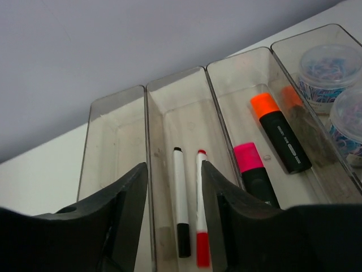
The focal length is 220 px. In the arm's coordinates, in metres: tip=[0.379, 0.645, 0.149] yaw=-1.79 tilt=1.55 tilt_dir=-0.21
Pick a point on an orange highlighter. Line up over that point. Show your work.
Orange highlighter: at (280, 133)
Where the gripper would land: (202, 218)
Gap right in the picture ≈ 0.094 m
Gap up in the picture ≈ 0.075 m
Picture right, in the arm's axes = (cos(yaw), sin(yaw)) = (cos(-1.79), sin(-1.79)) = (-0.217, -0.976)
Picture up, in the arm's axes = (-sin(yaw), cos(yaw)) = (0.976, -0.217)
Move = gap right × picture right + gap up × picture up = 0.094 × (-0.217, -0.976) + 0.075 × (0.976, -0.217) = (0.053, -0.108) m
Target = tip + move = (0.379, 0.645) + (0.053, -0.108) = (0.432, 0.537) m
Distance to move = √(0.053² + (-0.108)²) = 0.120 m
Lined up to begin with (within 0.02 m)? 0.120 ≥ 0.02, so no
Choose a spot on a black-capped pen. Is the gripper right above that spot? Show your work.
Black-capped pen: at (180, 193)
Where the gripper would land: (202, 218)
Gap right in the picture ≈ -0.021 m
Gap up in the picture ≈ 0.026 m
Picture right, in the arm's axes = (cos(yaw), sin(yaw)) = (cos(-1.79), sin(-1.79)) = (-0.217, -0.976)
Picture up, in the arm's axes = (-sin(yaw), cos(yaw)) = (0.976, -0.217)
Move = gap right × picture right + gap up × picture up = -0.021 × (-0.217, -0.976) + 0.026 × (0.976, -0.217) = (0.030, 0.015) m
Target = tip + move = (0.379, 0.645) + (0.030, 0.015) = (0.409, 0.660) m
Distance to move = √(0.030² + 0.015²) = 0.034 m
Lined up (within 0.02 m)? 0.034 ≥ 0.02, so no
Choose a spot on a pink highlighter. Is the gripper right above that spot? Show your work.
Pink highlighter: at (252, 170)
Where the gripper would land: (202, 218)
Gap right in the picture ≈ 0.056 m
Gap up in the picture ≈ 0.036 m
Picture right, in the arm's axes = (cos(yaw), sin(yaw)) = (cos(-1.79), sin(-1.79)) = (-0.217, -0.976)
Picture up, in the arm's axes = (-sin(yaw), cos(yaw)) = (0.976, -0.217)
Move = gap right × picture right + gap up × picture up = 0.056 × (-0.217, -0.976) + 0.036 × (0.976, -0.217) = (0.023, -0.062) m
Target = tip + move = (0.379, 0.645) + (0.023, -0.062) = (0.402, 0.583) m
Distance to move = √(0.023² + (-0.062)²) = 0.066 m
Lined up (within 0.02 m)? 0.066 ≥ 0.02, so no
